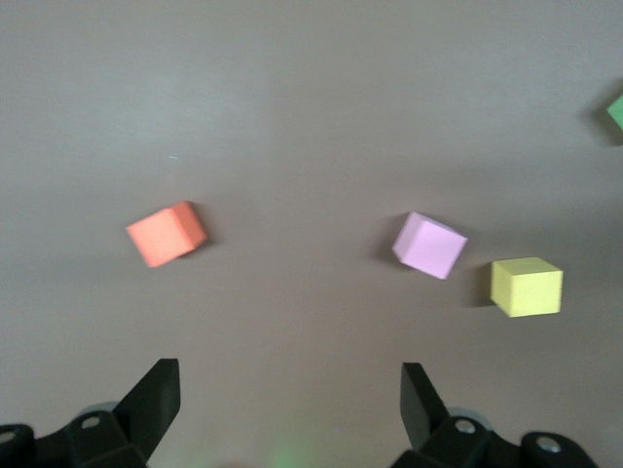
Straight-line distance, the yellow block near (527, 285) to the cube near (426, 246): 14.5 cm.
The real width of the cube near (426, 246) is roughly 8.2 cm.
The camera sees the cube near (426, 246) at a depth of 47.4 cm.
